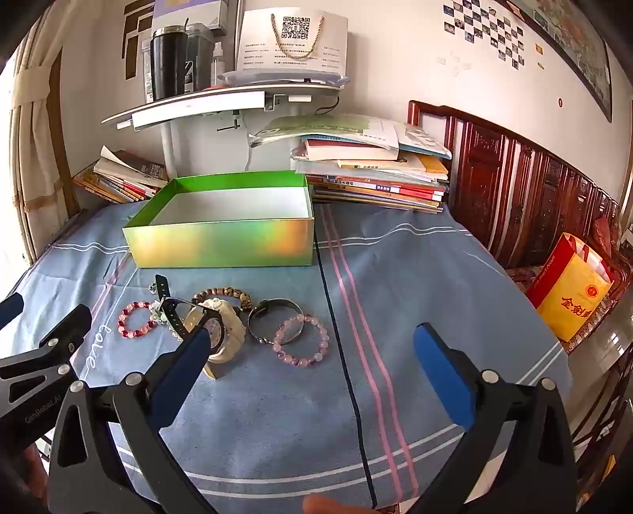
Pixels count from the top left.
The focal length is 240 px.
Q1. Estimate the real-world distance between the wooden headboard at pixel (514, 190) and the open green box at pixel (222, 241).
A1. 103.9 centimetres

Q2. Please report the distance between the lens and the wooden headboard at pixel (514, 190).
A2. 69.9 centimetres

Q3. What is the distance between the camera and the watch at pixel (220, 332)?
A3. 19.0 centimetres

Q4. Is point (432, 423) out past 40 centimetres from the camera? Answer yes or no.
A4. no

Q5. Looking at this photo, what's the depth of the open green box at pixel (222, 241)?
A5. 29.7 centimetres

